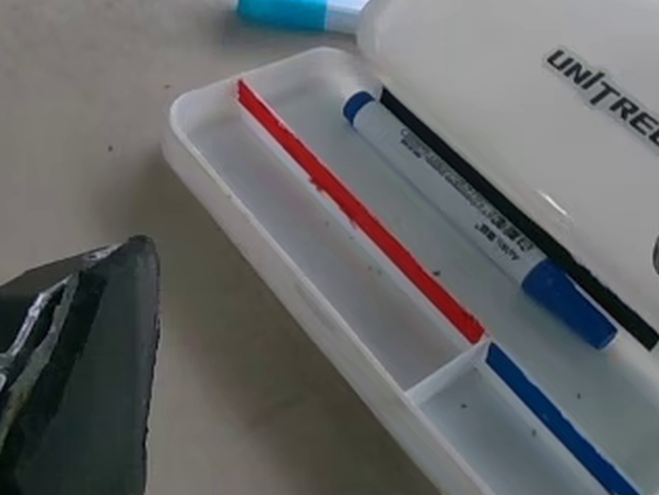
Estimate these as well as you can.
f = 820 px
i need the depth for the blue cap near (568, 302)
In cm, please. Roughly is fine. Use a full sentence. The camera sees the blue cap near (568, 302) at a depth of 26cm.
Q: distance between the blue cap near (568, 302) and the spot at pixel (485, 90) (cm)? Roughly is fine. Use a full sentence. The segment joining the blue cap near (568, 302) and the spot at pixel (485, 90) has a length of 8cm.
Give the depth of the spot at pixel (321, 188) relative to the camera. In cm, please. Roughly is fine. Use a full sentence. The estimated depth of the spot at pixel (321, 188) from the camera is 28cm.
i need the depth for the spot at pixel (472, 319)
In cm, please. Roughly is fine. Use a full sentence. The spot at pixel (472, 319) has a depth from the camera of 24cm.
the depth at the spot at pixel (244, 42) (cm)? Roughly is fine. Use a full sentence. The distance between the camera and the spot at pixel (244, 42) comes out to 33cm.
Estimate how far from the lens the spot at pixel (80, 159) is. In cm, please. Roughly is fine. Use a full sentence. The distance between the lens and the spot at pixel (80, 159) is 28cm.
